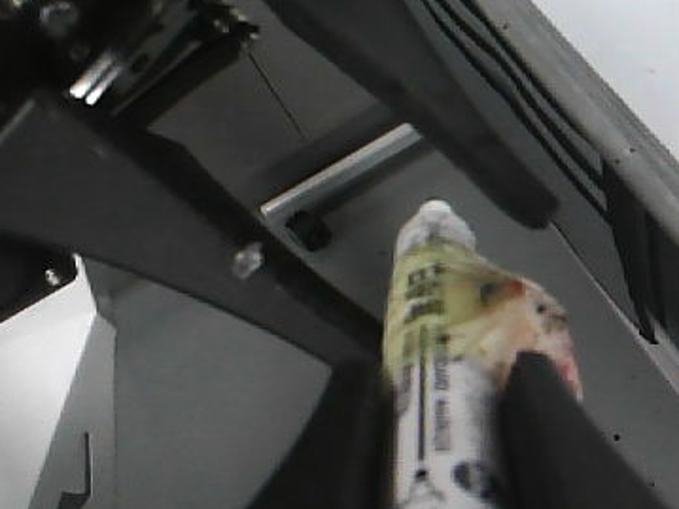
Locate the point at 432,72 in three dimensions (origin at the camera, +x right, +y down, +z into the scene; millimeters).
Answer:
(15, -29, 144)

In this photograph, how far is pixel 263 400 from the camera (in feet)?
4.43

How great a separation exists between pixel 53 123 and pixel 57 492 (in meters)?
0.40

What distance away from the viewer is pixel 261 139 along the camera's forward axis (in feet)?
4.43

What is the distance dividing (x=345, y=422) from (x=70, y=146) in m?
0.09

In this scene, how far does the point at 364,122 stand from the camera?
1391mm

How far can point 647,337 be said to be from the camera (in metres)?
0.69

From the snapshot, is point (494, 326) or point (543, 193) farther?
point (543, 193)

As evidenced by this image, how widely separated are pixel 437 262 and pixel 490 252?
118.2 cm

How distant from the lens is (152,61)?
17.6cm

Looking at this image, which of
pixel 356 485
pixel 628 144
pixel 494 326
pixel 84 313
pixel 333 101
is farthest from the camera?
pixel 333 101

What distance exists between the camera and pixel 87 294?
51.5 cm

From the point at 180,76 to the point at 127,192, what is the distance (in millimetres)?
31

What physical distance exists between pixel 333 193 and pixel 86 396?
0.93 meters

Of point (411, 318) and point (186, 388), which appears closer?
point (411, 318)

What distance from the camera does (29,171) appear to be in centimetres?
16.7

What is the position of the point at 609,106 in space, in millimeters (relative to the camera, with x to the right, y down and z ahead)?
(99, -54, 328)

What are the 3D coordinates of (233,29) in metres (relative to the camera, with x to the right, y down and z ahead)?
(-0.020, -0.043, 0.177)

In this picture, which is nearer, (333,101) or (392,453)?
(392,453)

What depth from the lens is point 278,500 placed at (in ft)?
0.28

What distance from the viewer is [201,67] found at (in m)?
0.19

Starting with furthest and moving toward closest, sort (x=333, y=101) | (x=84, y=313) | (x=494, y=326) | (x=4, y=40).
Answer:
(x=333, y=101)
(x=84, y=313)
(x=4, y=40)
(x=494, y=326)

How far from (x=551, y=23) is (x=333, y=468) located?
0.984 ft
